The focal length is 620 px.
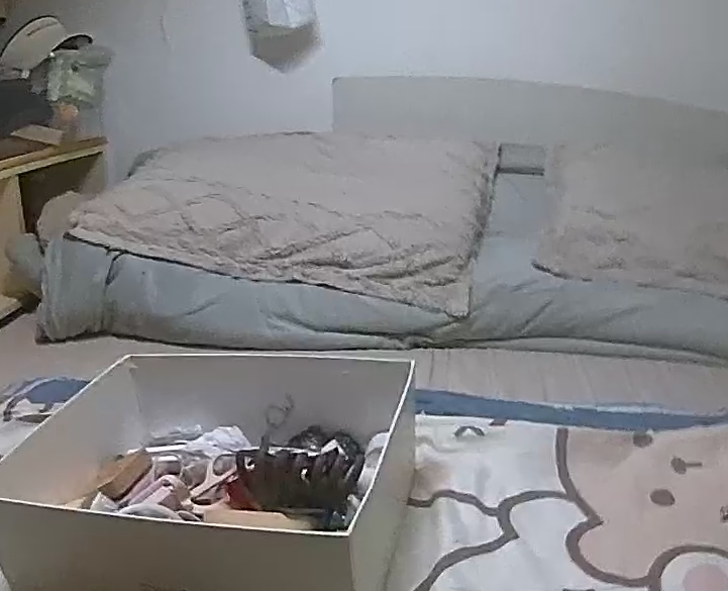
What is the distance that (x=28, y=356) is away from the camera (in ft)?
3.083

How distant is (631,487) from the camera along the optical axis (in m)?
0.541

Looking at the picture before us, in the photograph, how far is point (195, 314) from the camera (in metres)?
0.971

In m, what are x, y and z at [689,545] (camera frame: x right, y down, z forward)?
(0.281, 0.201, 0.451)

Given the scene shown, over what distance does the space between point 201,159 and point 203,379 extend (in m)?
0.673

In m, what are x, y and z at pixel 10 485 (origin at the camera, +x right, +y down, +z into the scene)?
(-0.297, 0.137, 0.441)

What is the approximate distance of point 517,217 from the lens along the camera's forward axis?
3.681ft

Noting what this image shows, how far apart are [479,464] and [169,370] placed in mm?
330

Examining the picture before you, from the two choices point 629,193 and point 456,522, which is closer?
point 456,522

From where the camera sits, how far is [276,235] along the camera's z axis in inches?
39.97

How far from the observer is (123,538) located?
1.176 ft

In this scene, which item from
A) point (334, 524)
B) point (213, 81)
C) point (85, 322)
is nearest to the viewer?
point (334, 524)

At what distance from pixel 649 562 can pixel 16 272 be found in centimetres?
116.1

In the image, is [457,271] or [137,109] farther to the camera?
[137,109]

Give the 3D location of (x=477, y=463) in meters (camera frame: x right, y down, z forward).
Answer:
(0.110, 0.161, 0.580)

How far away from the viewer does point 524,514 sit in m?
0.510

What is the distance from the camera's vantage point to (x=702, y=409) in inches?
27.85

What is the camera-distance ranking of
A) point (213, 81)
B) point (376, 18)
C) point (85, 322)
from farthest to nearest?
point (213, 81)
point (376, 18)
point (85, 322)

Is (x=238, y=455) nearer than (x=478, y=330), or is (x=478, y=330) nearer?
(x=238, y=455)

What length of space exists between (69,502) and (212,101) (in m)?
1.078

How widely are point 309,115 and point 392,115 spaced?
0.597 ft

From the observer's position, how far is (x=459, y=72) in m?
1.269

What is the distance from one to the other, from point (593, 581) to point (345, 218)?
2.389 ft
